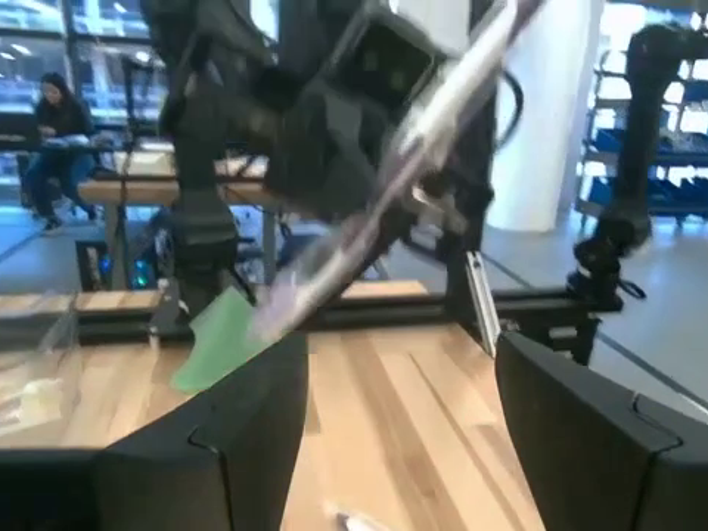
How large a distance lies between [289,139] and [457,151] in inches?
16.99

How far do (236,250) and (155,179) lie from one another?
1367mm

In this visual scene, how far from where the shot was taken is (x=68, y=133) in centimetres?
349.2

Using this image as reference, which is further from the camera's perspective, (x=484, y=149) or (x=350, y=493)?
(x=484, y=149)

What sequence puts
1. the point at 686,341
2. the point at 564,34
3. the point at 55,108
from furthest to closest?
1. the point at 564,34
2. the point at 55,108
3. the point at 686,341

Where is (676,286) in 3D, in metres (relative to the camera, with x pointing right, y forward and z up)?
(2.373, 3.416, -0.157)

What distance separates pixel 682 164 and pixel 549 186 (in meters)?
1.708

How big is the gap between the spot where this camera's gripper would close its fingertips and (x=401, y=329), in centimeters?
56.8

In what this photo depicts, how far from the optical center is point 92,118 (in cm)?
355.6

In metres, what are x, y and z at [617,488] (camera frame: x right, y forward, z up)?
(0.036, 0.063, -0.031)

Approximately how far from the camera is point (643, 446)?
59mm

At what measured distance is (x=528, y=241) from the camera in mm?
4142

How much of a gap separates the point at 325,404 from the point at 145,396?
187 millimetres

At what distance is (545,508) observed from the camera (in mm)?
83

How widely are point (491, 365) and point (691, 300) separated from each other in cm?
339.6

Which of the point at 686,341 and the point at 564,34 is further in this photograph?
the point at 564,34

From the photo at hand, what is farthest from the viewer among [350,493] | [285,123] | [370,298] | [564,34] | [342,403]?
[564,34]

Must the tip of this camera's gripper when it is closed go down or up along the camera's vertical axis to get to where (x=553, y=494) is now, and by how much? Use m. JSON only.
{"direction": "down", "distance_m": 0.019}

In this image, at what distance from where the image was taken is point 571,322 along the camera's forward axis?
723 mm

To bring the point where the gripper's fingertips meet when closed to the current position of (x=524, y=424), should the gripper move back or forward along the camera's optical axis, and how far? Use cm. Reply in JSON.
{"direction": "back", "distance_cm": 1.9}

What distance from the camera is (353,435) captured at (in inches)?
17.63

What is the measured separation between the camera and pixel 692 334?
106.17 inches

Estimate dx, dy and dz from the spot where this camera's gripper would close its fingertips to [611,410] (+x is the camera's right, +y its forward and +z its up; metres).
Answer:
(0.024, -0.041, -0.001)

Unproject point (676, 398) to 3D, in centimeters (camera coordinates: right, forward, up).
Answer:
(142.9, 204.9, -59.1)

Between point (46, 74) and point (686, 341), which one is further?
point (46, 74)

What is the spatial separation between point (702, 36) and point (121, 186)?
1670mm

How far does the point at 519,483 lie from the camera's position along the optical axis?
391mm
